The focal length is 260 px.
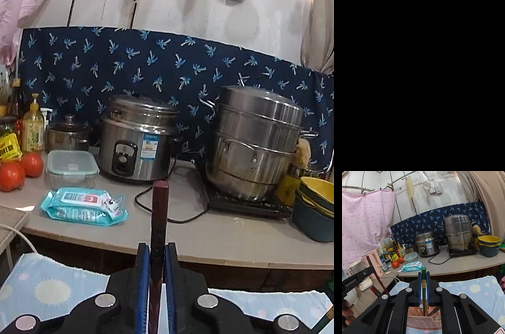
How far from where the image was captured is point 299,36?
3.424ft

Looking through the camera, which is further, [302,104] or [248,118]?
[302,104]

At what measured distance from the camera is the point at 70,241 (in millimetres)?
512

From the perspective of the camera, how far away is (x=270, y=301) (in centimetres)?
46.0

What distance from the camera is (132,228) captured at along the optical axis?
1.935 feet

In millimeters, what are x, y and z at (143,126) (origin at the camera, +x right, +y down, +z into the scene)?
(-70, -121, 764)

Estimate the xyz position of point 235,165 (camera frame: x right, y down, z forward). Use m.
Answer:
(0.198, -0.007, 0.731)

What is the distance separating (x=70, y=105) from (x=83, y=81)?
0.122m

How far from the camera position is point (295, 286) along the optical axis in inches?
29.61

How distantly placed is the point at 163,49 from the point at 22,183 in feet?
2.305

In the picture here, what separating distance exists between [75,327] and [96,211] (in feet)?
1.745

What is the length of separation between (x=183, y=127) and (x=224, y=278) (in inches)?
25.33

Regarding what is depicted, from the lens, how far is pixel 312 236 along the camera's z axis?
696 mm

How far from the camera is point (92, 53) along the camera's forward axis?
0.946 metres

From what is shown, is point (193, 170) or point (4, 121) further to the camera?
point (193, 170)

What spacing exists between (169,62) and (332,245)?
87.8 cm

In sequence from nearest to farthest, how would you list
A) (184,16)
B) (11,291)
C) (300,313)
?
(11,291) < (300,313) < (184,16)

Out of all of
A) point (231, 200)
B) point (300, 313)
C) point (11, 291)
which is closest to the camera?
point (11, 291)

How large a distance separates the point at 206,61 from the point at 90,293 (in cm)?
89.8

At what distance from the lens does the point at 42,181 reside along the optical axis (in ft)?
2.337

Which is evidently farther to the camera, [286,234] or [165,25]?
[165,25]

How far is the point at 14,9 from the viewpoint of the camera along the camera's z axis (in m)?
0.718

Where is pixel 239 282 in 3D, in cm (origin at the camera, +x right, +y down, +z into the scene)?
(21.0, 32.9, 67.5)
